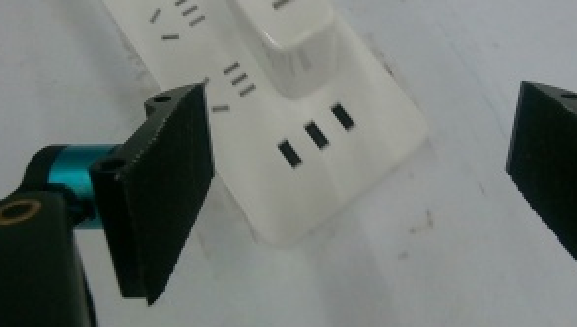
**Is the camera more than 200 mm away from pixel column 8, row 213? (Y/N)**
N.

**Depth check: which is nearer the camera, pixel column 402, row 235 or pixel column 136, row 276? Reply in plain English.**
Of pixel column 402, row 235 and pixel column 136, row 276, the shallower in depth is pixel column 136, row 276.

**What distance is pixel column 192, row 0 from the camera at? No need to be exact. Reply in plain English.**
The depth of pixel column 192, row 0 is 199 mm.

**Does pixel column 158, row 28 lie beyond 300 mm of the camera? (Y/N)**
N.

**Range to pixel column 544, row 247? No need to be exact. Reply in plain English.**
The depth at pixel column 544, row 247 is 197 mm.

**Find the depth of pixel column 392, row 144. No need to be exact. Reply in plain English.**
The depth at pixel column 392, row 144 is 180 mm.

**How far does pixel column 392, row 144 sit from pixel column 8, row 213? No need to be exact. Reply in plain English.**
The estimated distance from pixel column 392, row 144 to pixel column 8, row 213 is 140 mm.

